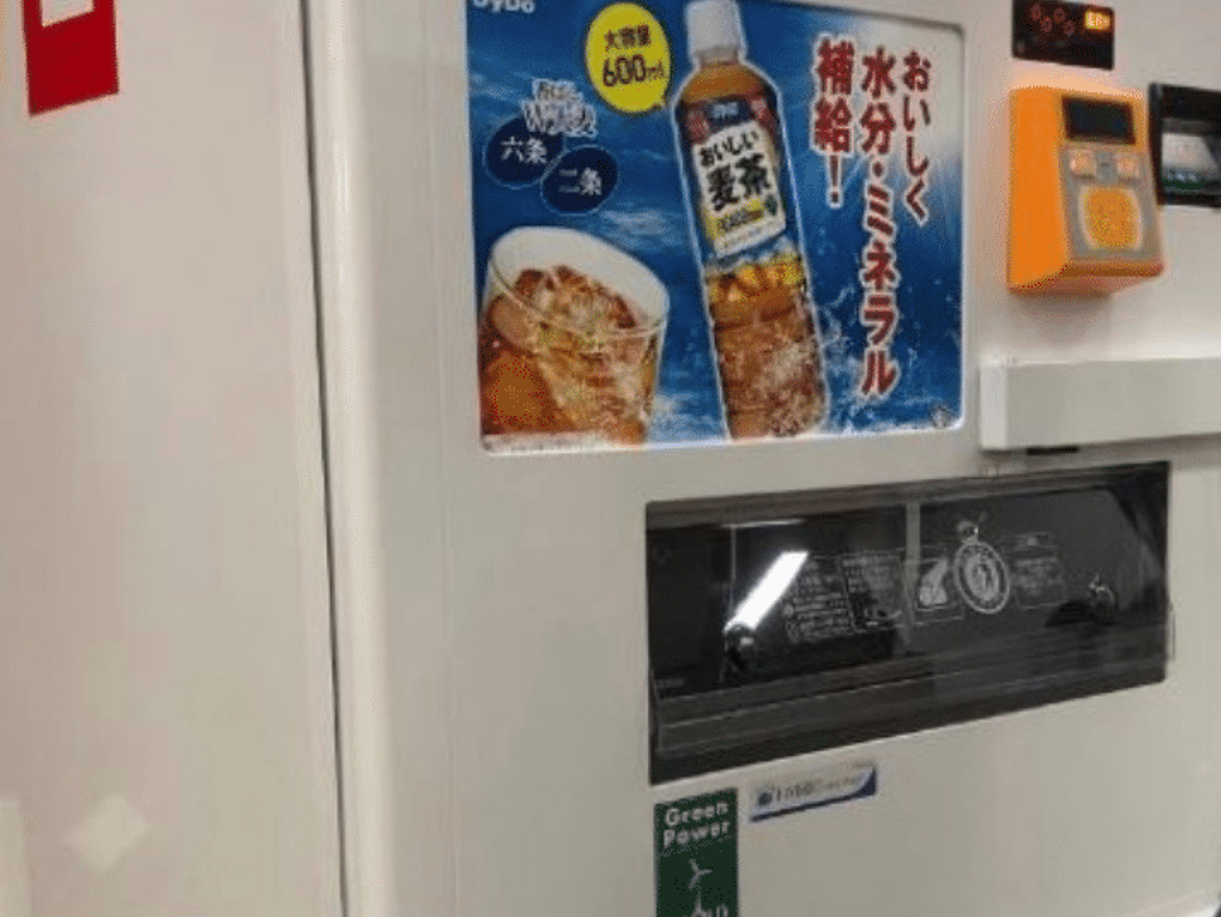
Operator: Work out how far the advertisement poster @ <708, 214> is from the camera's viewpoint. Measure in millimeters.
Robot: 2211 mm
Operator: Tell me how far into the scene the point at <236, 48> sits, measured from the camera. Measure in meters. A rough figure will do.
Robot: 2.09 m
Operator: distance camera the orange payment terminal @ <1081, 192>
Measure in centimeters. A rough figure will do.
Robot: 239 cm
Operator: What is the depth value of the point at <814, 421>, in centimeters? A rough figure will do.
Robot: 230 cm
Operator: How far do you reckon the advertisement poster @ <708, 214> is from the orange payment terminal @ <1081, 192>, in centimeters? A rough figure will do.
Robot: 36 cm
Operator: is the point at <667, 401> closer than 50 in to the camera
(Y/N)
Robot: N
